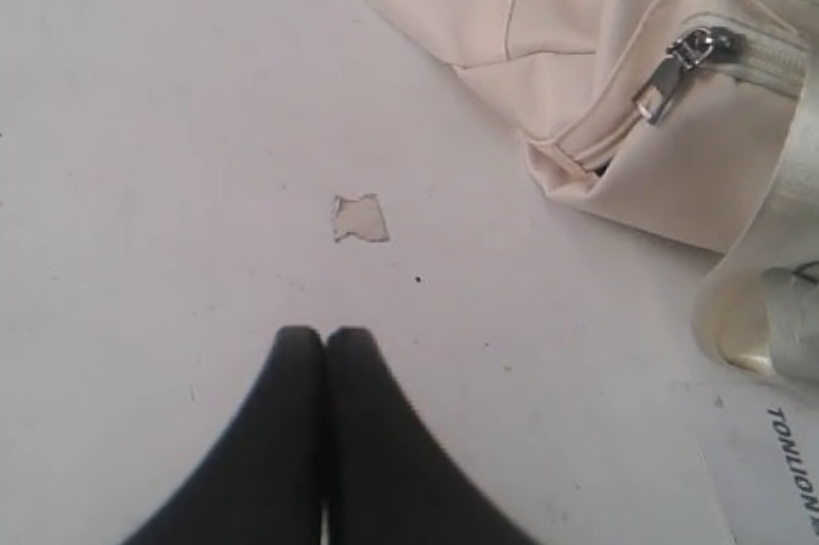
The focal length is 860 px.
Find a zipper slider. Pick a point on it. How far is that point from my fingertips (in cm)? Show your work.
Where the fingertips would meet: at (325, 390), depth ≈ 12.0 cm
Zipper slider: at (705, 44), depth ≈ 24.2 cm
Ahead = object depth − fingertip depth = 24.2 − 12.0 = 12.2 cm
Right of the fingertips ≈ 10.7 cm
Down from the fingertips ≈ -6.4 cm
Straight-line distance = √(ahead² + right² + down²) = √(12.2² + 10.7² + (-6.4)²) = 17.4 cm
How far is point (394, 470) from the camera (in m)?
0.081
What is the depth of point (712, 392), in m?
0.297
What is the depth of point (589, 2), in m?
0.342
